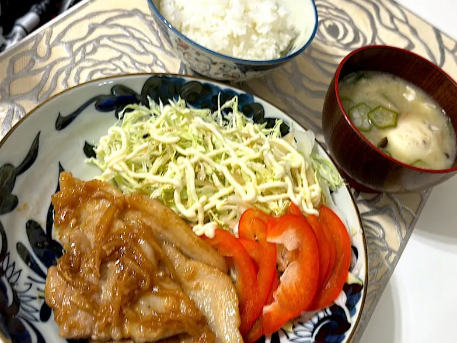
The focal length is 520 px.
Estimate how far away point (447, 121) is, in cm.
38.2
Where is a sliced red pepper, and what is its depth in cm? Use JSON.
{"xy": [294, 272], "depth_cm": 30.5}
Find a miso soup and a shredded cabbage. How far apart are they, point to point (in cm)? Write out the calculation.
Miso soup: at (399, 118), depth: about 38.0 cm
Shredded cabbage: at (212, 163), depth: about 35.5 cm
Difference in the image plane: about 13.8 cm
Depth difference = 38.0 - 35.5 = 2.5 cm
Straight-line distance = sqrt(difference in the image plane^2 + depth difference^2) = sqrt(13.8^2 + 2.5^2) = 14.0 cm
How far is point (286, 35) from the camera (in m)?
0.40
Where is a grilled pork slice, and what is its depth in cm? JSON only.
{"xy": [141, 283], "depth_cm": 28.5}
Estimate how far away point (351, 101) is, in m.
0.38
